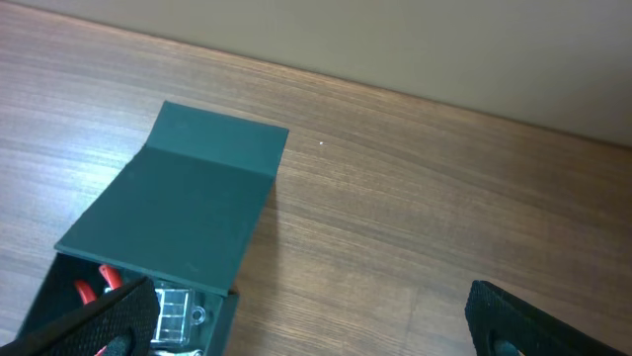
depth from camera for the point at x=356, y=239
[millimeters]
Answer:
Roughly 440 mm
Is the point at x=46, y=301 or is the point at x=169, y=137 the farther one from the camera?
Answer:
The point at x=169, y=137
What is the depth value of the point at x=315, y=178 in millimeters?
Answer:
Roughly 465 mm
